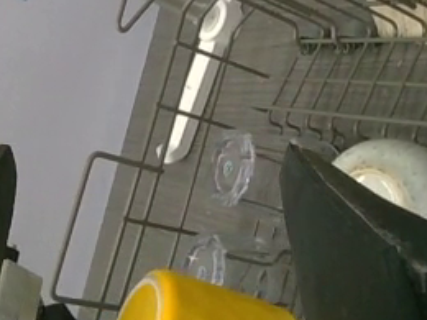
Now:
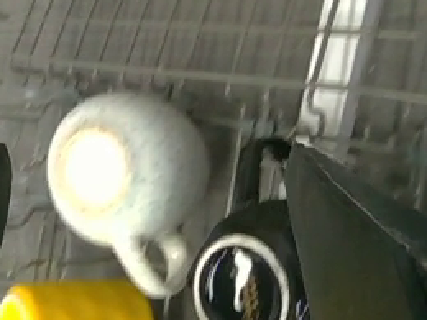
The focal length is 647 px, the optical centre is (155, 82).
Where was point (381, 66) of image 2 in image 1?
out of view
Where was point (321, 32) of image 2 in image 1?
out of view
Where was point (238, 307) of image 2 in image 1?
out of view
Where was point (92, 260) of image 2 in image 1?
hidden
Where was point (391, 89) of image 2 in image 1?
out of view
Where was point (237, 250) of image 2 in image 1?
out of view
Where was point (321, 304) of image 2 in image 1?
on the gripper
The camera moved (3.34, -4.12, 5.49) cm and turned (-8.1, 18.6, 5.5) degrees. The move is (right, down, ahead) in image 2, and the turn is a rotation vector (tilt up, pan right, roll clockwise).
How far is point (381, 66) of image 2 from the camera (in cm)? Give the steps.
Match in image 1: out of view, so can't triangulate
Depth by eye ≈ 40.1 cm
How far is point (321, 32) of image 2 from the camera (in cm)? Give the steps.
Match in image 1: out of view, so can't triangulate
Depth by eye ≈ 40.3 cm
